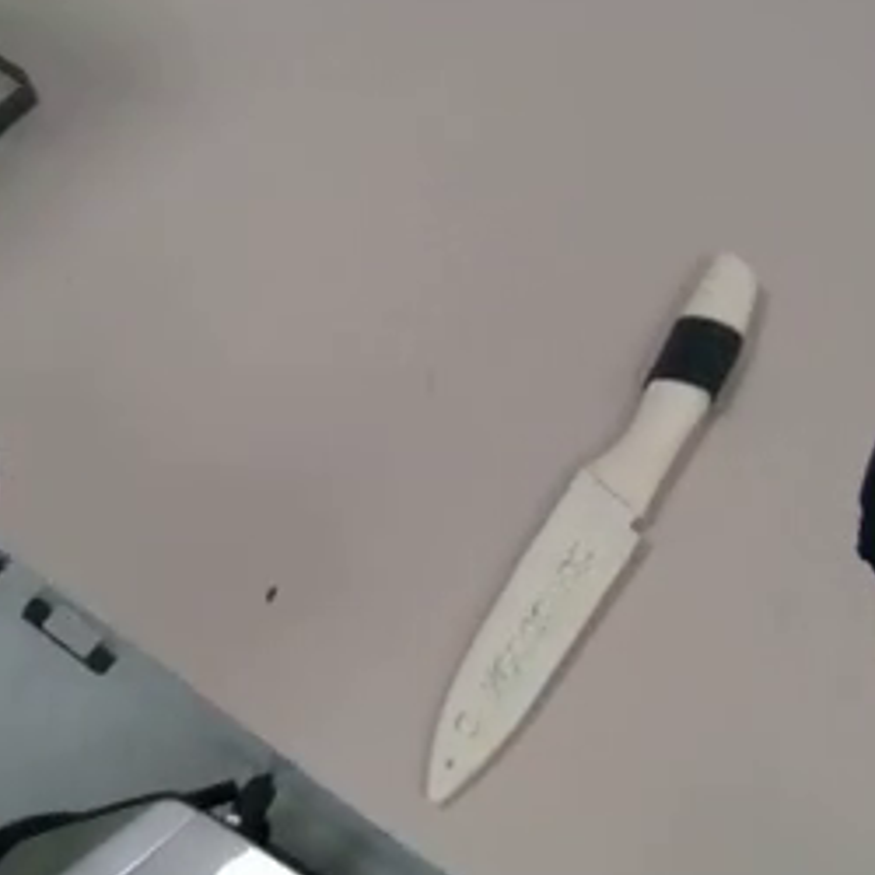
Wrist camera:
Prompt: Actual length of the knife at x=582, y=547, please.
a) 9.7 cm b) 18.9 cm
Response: b

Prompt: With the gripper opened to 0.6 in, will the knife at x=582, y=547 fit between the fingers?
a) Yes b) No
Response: b

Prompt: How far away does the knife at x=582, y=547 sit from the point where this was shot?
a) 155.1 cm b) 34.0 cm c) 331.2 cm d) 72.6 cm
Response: b

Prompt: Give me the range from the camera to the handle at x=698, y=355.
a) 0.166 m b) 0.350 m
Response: b

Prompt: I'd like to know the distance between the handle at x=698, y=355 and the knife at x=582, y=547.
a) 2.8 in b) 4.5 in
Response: a

